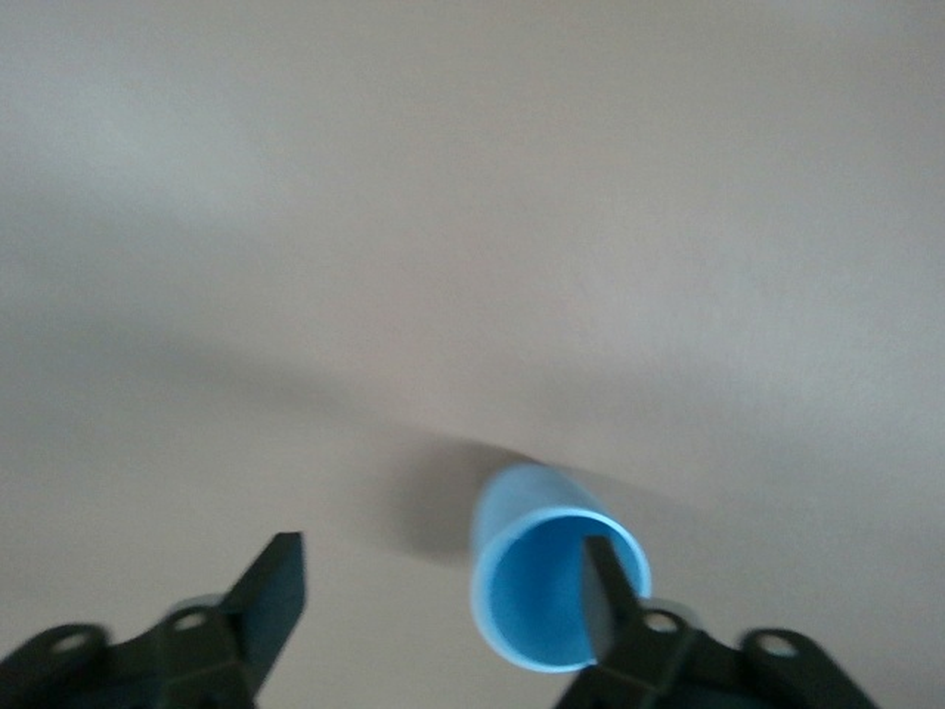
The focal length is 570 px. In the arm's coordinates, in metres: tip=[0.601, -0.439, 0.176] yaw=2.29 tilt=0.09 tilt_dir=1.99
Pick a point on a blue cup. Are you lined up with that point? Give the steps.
Blue cup: pixel (533, 631)
Where the gripper would land: (434, 433)
Error right in the picture ≈ 0.044 m
Error up in the picture ≈ -0.080 m
Picture right, in the arm's axes = (cos(yaw), sin(yaw)) = (cos(2.29), sin(2.29)) = (-0.659, 0.752)
Picture up, in the arm's axes = (-sin(yaw), cos(yaw)) = (-0.752, -0.659)
Move = error right × picture right + error up × picture up = 0.044 × (-0.659, 0.752) + (-0.080) × (-0.752, -0.659) = (0.031, 0.086) m
Target = tip + move = (0.601, -0.439) + (0.031, 0.086) = (0.632, -0.353) m
Length of the move = √(0.031² + 0.086²) = 0.091 m
Lined up (within 0.02 m)? 0.091 ≥ 0.02, so no
